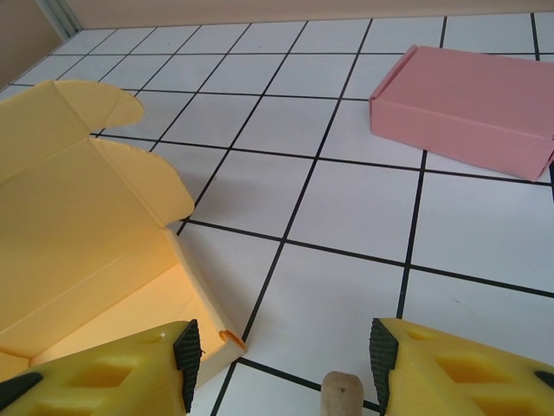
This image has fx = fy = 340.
**Question:** What's the camera depth reading for point 136,344 in centimetres?
**Answer:** 7.5cm

**Question:** what is distance of the closed box at 467,87 to the camera
Answer in centimetres.
**Answer:** 30.2cm

**Question:** What depth would a depth sensor at the camera report for point 371,40 in centimetres?
**Answer:** 46.5cm

**Question:** Need to know if point 80,150 is further from the camera than point 233,38. Yes or no?
**Answer:** no

**Question:** Which object has the greater depth, point 25,174 or point 168,394?
**Answer:** point 25,174

**Question:** Give an estimate of the distance between the closed box at 467,87 and point 371,40. Answer in centimetres.
**Answer:** 20.8cm

